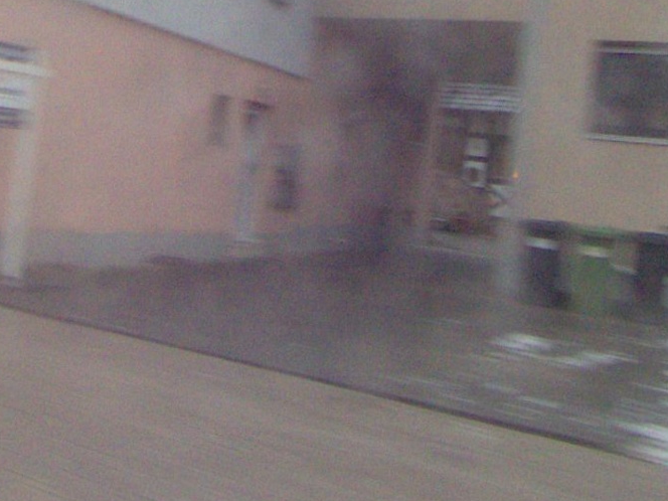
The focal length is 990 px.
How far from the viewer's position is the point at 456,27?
15.8 metres

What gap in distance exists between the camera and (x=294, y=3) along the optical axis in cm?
1512

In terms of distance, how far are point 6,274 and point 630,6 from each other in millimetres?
9411

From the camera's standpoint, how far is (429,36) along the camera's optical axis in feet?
55.1

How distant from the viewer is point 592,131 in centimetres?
1478

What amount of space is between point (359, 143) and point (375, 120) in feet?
2.76

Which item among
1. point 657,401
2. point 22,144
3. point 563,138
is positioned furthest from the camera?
point 563,138

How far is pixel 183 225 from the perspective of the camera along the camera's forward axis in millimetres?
12961

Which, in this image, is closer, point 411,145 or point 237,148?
point 237,148

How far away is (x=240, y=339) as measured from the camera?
26.6 ft

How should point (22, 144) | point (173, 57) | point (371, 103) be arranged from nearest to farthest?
point (22, 144), point (173, 57), point (371, 103)

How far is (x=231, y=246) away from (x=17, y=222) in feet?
17.2

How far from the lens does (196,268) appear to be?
41.2ft

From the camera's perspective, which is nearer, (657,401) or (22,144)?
(657,401)

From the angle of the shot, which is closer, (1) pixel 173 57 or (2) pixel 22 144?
(2) pixel 22 144

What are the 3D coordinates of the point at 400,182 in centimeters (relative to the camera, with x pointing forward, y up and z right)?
(2097, 137, 132)

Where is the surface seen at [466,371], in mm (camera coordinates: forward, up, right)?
(8013, -888, 983)

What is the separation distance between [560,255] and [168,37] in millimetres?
5522

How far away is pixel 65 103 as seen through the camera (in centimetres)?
1032

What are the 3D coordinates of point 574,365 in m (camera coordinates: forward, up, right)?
(8.87, -0.91, 1.98)

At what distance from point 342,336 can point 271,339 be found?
781 mm

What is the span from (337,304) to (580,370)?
2.80 metres

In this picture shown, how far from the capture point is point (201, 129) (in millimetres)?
13065
